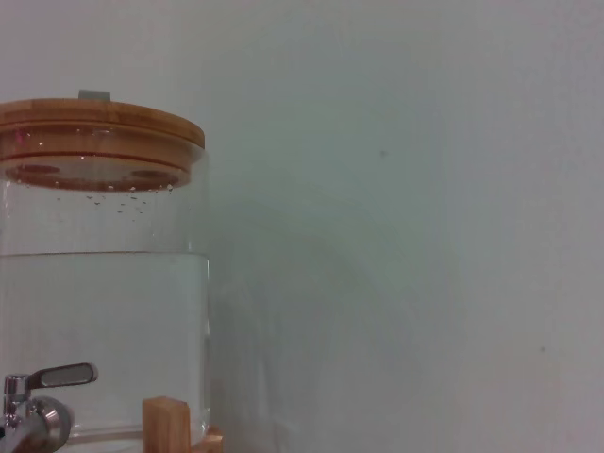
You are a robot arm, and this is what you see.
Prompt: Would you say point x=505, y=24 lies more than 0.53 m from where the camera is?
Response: no

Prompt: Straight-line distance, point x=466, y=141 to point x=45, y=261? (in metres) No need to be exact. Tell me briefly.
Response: Roughly 0.30 m.

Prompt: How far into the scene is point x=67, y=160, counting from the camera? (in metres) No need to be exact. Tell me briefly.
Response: Roughly 0.35 m from the viewpoint.

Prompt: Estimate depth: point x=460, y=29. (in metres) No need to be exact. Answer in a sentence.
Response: It's about 0.43 m away.

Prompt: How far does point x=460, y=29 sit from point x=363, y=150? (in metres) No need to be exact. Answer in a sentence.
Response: I get 0.11 m.

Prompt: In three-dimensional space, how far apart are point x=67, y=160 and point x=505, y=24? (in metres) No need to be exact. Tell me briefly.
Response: About 0.31 m apart.

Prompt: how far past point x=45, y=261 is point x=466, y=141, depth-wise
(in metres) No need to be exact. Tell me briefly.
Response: About 0.08 m further away.

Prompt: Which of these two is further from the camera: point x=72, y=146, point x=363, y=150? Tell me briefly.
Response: Farther: point x=363, y=150

